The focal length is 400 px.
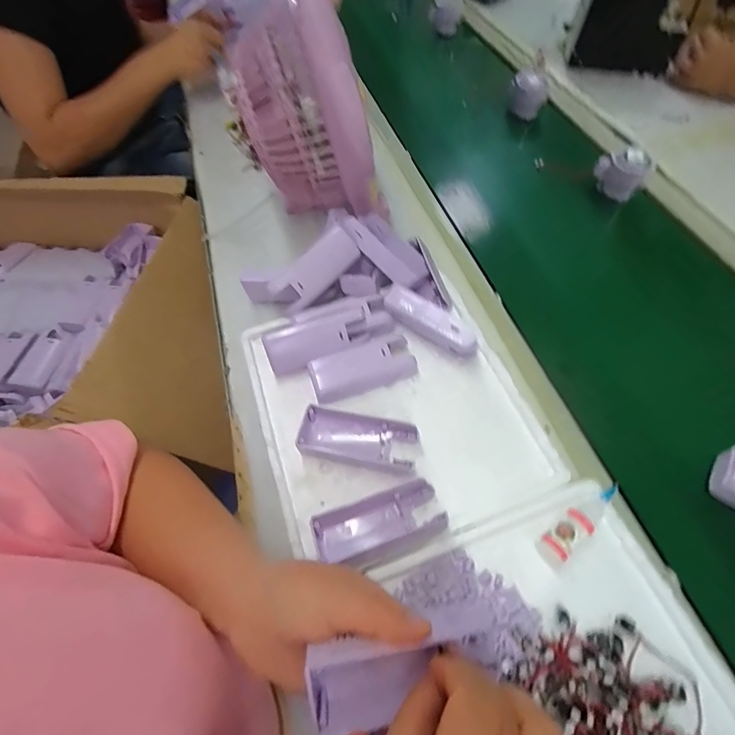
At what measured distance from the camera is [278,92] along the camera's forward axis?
0.396 metres

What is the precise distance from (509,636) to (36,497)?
12.91 inches

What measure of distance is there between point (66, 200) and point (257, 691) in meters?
0.801

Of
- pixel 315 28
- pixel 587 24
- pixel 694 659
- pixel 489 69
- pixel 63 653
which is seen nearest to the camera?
pixel 63 653

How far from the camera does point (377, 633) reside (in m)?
0.221

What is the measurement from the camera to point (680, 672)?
0.282 meters

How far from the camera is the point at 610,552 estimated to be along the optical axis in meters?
0.331

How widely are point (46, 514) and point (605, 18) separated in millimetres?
1032

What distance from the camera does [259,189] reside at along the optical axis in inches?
22.92

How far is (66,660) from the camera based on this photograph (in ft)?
0.611

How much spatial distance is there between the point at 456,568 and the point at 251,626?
16.9cm

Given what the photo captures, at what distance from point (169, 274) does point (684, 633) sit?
0.650 meters

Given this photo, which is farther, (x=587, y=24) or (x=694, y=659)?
(x=587, y=24)

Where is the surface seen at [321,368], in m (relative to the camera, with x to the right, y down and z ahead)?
(-0.048, 0.001, 0.419)

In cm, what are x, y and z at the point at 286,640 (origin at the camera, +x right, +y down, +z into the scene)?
(-4.5, 15.3, 22.5)

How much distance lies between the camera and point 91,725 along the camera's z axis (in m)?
0.180

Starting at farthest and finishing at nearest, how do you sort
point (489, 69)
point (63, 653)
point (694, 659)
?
point (489, 69) > point (694, 659) > point (63, 653)

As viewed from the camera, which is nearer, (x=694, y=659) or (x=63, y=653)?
(x=63, y=653)

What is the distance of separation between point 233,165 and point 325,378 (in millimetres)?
428

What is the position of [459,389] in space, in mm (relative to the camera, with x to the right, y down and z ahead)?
(96, 23, 422)

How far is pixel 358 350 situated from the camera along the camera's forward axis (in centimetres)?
41.5

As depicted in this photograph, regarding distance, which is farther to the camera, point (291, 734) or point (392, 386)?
point (392, 386)

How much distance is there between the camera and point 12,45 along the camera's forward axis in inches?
43.68
